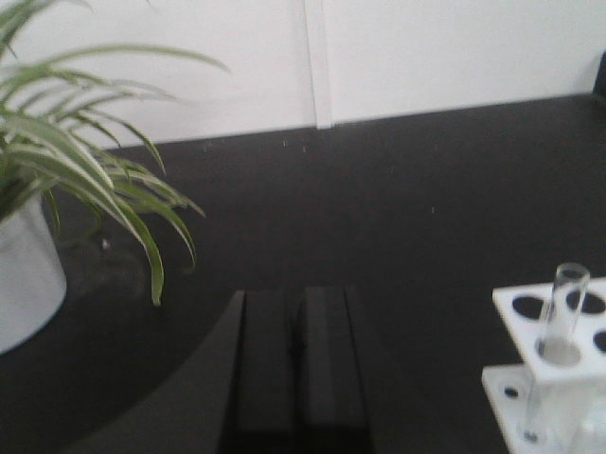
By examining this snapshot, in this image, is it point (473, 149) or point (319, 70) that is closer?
point (473, 149)

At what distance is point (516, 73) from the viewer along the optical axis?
74.7 cm

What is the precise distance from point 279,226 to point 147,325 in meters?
0.189

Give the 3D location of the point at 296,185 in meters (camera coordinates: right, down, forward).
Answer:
(0.002, -0.030, 0.631)

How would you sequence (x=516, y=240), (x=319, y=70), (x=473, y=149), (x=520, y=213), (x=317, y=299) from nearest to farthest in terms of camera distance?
(x=317, y=299) < (x=516, y=240) < (x=520, y=213) < (x=473, y=149) < (x=319, y=70)

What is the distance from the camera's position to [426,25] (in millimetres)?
703

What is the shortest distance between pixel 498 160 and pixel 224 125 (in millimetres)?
429

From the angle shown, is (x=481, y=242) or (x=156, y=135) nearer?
(x=481, y=242)

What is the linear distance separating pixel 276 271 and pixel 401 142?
318mm

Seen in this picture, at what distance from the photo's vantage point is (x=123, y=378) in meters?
0.404

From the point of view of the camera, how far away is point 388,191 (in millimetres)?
594

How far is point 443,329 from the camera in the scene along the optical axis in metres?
0.406

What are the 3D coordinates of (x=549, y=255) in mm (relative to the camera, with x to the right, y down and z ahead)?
(253, 48, 469)

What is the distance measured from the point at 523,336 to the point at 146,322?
0.335 meters

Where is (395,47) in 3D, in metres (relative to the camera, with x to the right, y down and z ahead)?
(0.154, -0.248, 0.721)

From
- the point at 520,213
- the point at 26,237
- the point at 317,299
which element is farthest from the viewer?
the point at 520,213

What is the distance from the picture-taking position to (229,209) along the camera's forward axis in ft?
1.977

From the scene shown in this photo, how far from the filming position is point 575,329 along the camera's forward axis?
280 mm

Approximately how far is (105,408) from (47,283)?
15.2 cm

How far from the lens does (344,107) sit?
773mm

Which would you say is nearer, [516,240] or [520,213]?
[516,240]

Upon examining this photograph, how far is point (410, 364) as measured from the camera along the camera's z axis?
38.1 cm

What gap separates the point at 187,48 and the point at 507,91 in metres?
0.514
